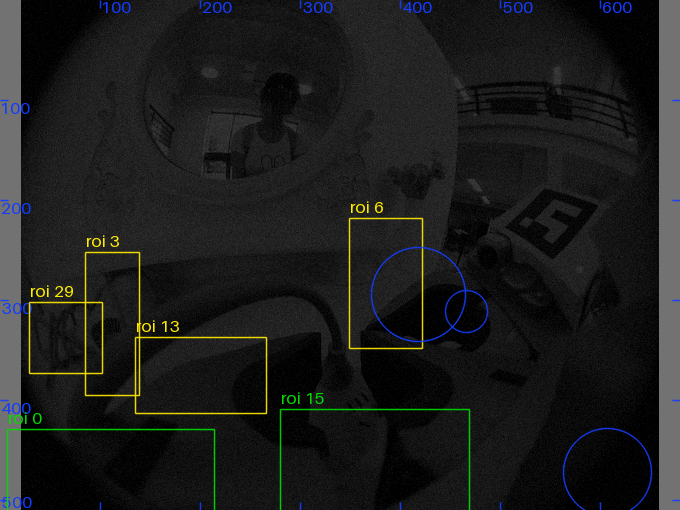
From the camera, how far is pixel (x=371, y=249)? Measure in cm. 27.8
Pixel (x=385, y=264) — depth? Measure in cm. 32.2
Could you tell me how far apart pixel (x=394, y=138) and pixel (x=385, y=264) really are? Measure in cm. 39.1
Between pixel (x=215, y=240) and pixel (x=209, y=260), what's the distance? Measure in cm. 8.5
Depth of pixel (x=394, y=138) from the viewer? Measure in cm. 38.2
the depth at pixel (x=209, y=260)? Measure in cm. 23.8
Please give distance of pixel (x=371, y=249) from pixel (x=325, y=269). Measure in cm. 10.6
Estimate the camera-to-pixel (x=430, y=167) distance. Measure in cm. 32.9
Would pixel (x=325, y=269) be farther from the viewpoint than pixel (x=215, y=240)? yes
